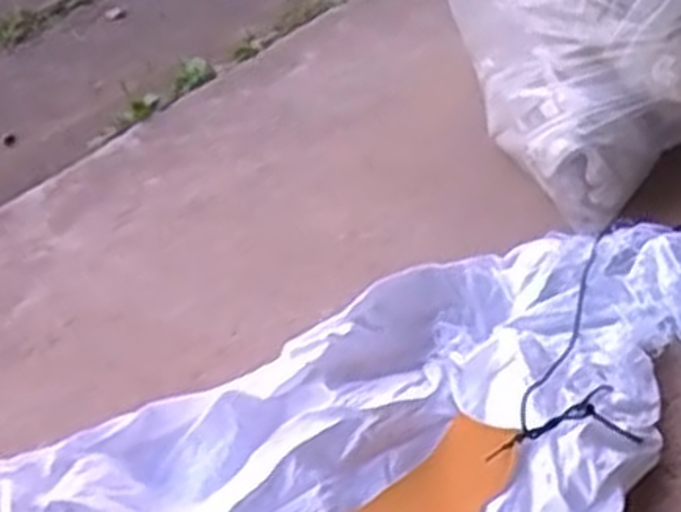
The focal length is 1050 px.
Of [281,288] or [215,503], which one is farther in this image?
[281,288]

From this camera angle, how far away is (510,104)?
1296mm

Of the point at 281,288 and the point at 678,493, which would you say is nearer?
the point at 678,493

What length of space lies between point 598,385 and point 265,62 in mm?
896

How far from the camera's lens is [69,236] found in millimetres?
1404

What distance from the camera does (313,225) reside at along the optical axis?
4.287 feet

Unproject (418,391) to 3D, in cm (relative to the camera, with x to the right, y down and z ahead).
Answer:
(7.6, 13.2, 102.0)

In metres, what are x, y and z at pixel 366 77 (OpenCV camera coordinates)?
(0.040, -0.259, 1.551)

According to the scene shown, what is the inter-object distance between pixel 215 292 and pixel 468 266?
1.011 ft

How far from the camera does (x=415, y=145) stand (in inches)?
54.53

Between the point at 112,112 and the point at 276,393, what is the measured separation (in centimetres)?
72.6

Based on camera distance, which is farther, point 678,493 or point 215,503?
point 215,503

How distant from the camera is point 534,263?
114.2 cm

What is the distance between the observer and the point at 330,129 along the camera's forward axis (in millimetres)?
1460

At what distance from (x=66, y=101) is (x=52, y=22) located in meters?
0.258

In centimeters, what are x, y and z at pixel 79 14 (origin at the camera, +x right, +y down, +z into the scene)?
(-44.3, -41.4, 192.4)

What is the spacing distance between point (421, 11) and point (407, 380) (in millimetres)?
799

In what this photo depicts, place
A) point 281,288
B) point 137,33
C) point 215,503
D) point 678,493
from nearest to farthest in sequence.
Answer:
point 678,493, point 215,503, point 281,288, point 137,33

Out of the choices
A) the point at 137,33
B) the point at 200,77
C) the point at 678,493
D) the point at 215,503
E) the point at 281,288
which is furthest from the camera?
the point at 137,33

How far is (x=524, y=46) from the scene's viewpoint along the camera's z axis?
4.196ft

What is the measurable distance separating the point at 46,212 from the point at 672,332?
82.5 cm

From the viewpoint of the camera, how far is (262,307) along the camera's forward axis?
1.224m

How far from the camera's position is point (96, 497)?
3.225ft
